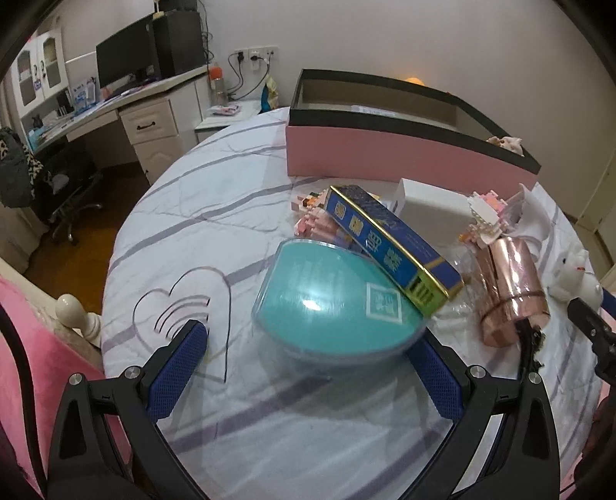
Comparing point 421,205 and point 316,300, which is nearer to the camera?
point 316,300

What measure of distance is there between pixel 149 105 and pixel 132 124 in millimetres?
143

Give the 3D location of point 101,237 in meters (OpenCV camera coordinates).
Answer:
(-1.253, -0.101, 1.084)

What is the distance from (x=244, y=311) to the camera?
113 millimetres

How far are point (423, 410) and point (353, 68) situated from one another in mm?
1405

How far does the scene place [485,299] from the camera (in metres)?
0.099

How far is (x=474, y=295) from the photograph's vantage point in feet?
0.367

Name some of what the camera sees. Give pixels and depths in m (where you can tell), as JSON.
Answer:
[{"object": "upright rose-gold cylinder", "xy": [510, 290]}, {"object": "blue-and-gold box", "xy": [389, 251], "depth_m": 0.093}, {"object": "teal clear-lidded case", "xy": [331, 304]}]

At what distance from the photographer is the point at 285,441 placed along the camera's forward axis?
0.075 metres

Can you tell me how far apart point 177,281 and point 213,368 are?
5.5cm

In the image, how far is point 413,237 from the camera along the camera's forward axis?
0.096m

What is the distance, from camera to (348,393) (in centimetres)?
8.8

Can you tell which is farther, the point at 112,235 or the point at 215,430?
the point at 112,235

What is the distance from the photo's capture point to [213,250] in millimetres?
136

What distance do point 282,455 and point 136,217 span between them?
0.190 m

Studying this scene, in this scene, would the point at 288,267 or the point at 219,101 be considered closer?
the point at 288,267

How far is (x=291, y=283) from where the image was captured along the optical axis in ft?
0.276

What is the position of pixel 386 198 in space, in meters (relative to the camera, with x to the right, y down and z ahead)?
(0.065, -0.042, 0.171)
